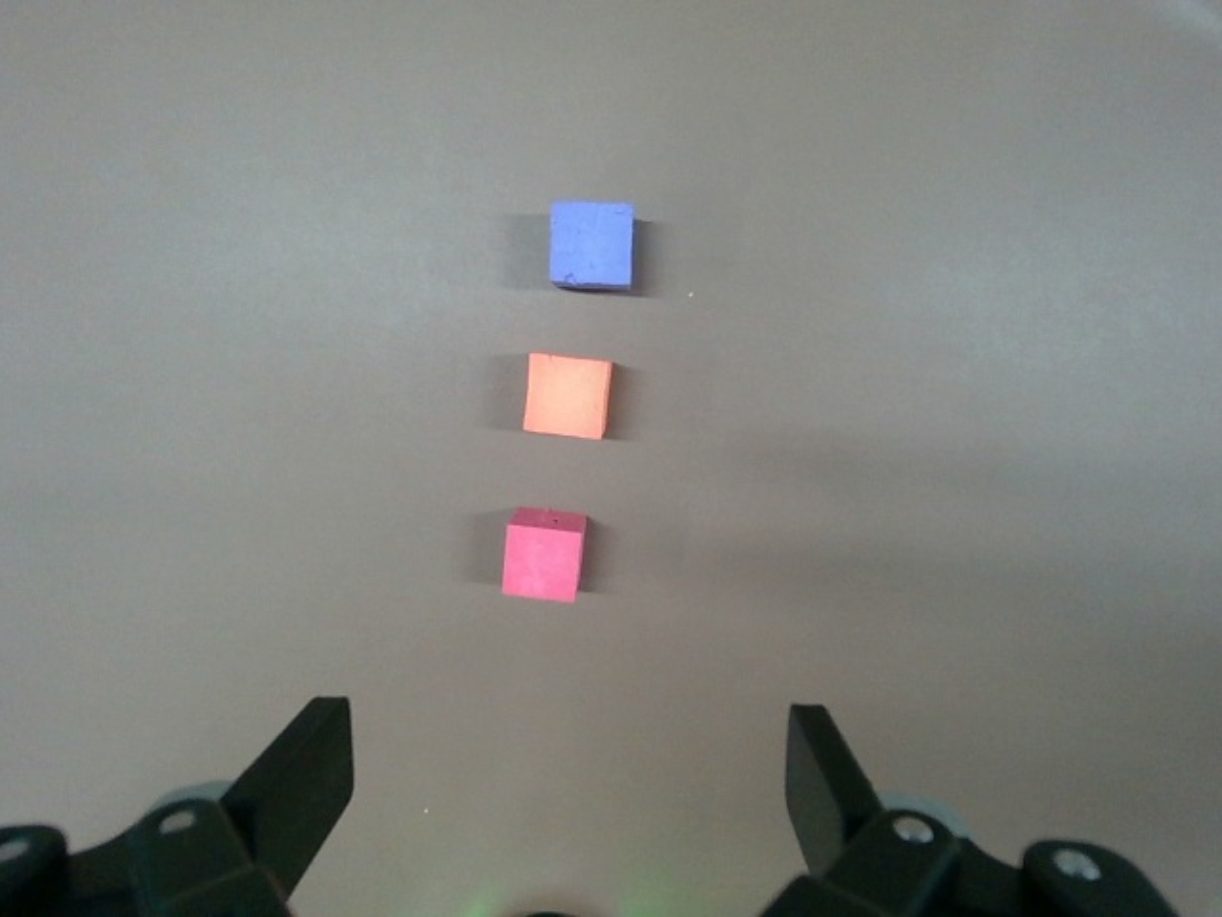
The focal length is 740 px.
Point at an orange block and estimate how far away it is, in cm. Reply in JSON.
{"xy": [569, 396], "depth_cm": 57.8}
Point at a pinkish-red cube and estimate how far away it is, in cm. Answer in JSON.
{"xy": [541, 558], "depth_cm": 59.5}
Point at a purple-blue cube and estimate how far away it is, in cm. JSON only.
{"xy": [594, 245], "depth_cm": 55.3}
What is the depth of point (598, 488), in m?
0.643
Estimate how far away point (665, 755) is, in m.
0.684
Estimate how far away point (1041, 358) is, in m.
0.618
